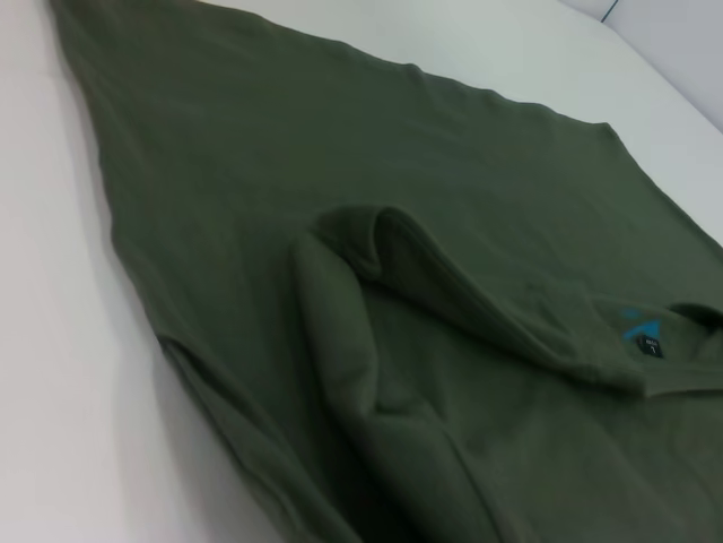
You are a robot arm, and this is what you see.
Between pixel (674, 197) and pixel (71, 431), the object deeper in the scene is pixel (674, 197).
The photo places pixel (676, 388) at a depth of 37.0cm.
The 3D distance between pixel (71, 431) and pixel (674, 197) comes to 58.7cm.
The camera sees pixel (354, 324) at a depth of 26.9cm.
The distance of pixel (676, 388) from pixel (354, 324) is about 20.3cm.
